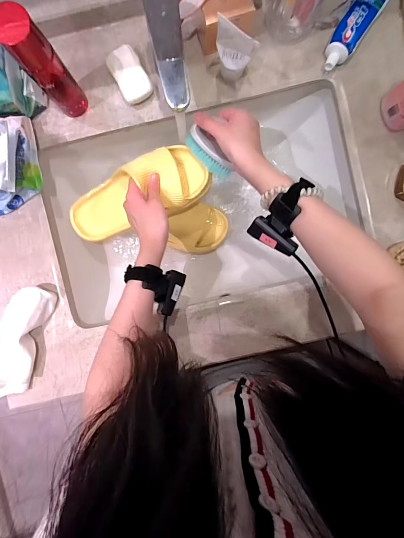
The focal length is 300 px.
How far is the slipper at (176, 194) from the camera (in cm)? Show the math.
Edge pixels: (70, 223), (205, 166)
True size across the line of sight ≈ 23.7 cm
Apparent size = √((205 − 70)² + (223 − 166)²) = 147 px
Depth = focal length × true size ÷ apparent size = 300 × 23.7 ÷ 147 = 48.4 cm
